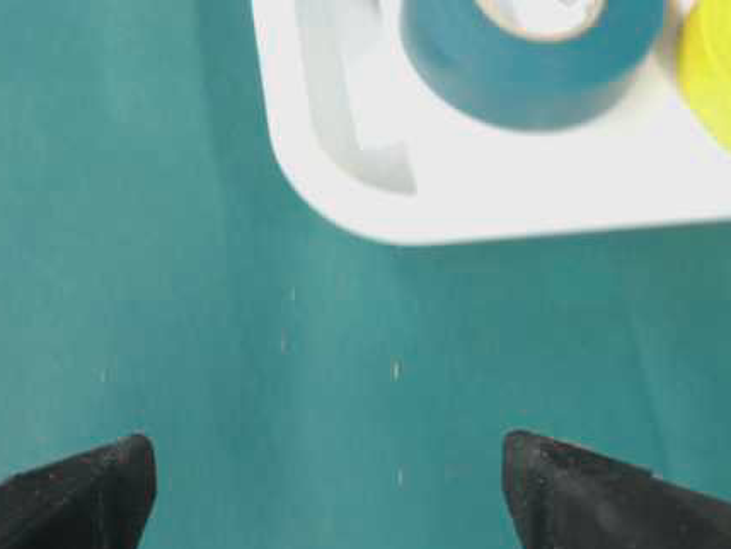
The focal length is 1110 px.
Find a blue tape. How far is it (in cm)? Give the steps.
Position in the image: (512, 80)
Edge pixels: (414, 64), (636, 64)
Size in pixels = 636 - 414 = 222 px
True size ≈ 6.0 cm
Distance = focal length × true size / size in pixels = 1110 × 6.0 / 222 = 30.0 cm
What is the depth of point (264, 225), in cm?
29.3
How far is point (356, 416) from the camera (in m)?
0.277
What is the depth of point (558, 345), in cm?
29.0
